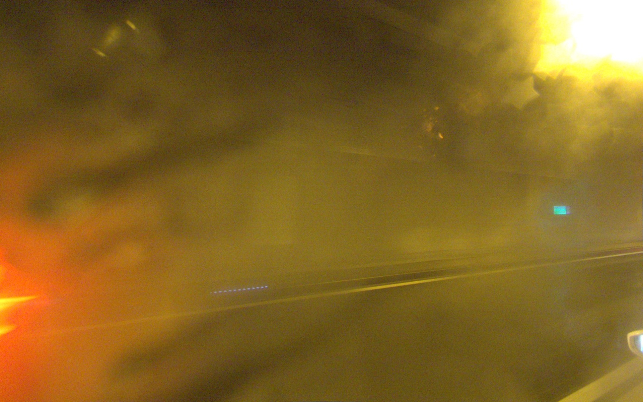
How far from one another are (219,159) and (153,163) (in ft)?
3.64

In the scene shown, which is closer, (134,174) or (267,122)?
(134,174)

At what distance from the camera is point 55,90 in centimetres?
491

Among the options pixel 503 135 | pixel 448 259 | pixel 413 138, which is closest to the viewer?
pixel 413 138

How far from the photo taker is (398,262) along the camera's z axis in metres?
8.19

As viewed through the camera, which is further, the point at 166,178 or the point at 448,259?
the point at 448,259

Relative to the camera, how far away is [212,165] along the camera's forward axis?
6.14 metres

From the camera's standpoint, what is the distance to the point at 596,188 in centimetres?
1422

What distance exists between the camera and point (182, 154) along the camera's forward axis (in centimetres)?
586

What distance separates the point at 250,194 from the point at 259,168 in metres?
0.55

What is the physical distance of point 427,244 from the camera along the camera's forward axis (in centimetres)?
893

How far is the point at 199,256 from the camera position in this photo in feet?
20.4

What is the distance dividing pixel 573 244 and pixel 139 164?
14.5 metres

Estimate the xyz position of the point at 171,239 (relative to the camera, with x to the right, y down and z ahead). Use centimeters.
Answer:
(-268, 60, 582)

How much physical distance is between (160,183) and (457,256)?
25.1 ft

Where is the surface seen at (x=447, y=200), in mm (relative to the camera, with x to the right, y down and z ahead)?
(3545, -94, 9464)

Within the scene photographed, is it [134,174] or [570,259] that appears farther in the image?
[570,259]

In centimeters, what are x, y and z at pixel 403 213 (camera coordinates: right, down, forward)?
(205, 25, 853)

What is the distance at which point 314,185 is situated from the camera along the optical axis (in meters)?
7.26

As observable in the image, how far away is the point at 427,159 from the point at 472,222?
256cm

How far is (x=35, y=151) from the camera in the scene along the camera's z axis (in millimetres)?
4861

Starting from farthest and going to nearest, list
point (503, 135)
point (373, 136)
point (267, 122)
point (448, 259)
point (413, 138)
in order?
1. point (503, 135)
2. point (448, 259)
3. point (413, 138)
4. point (373, 136)
5. point (267, 122)

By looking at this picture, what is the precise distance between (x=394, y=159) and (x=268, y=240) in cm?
382
